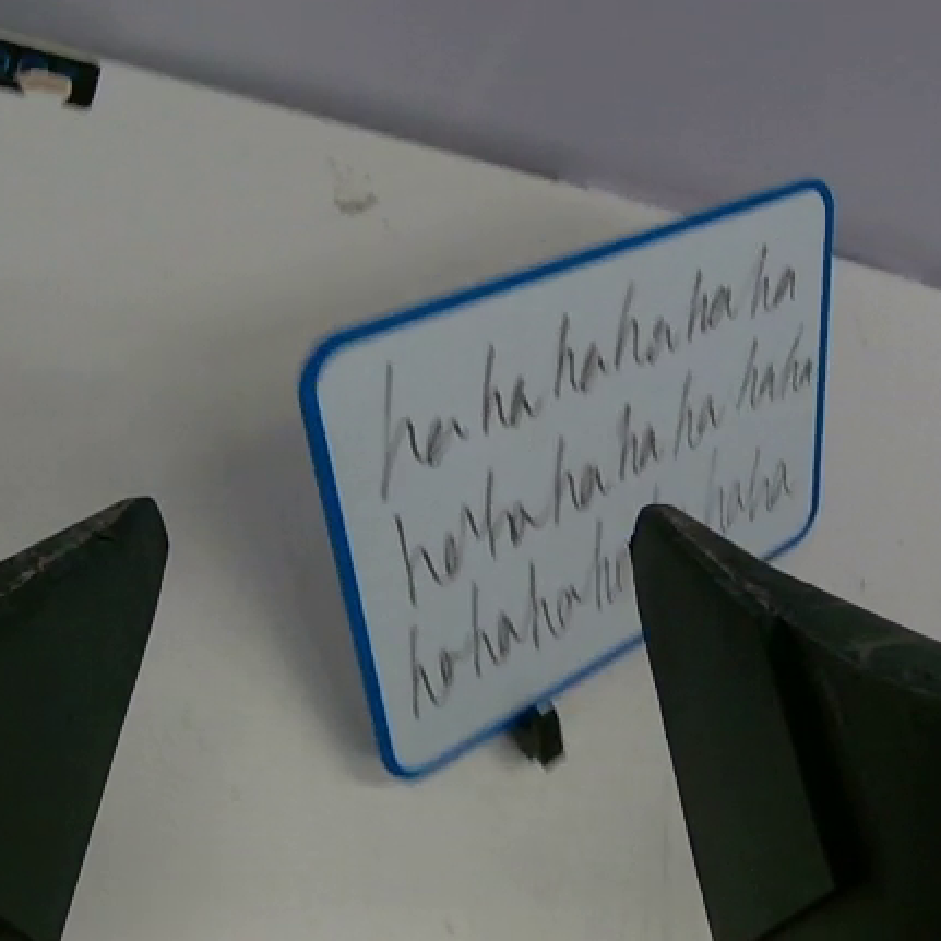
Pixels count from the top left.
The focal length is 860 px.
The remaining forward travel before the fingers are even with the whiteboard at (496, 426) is 5.4 in.
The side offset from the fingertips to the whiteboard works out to 1.3 in to the right.
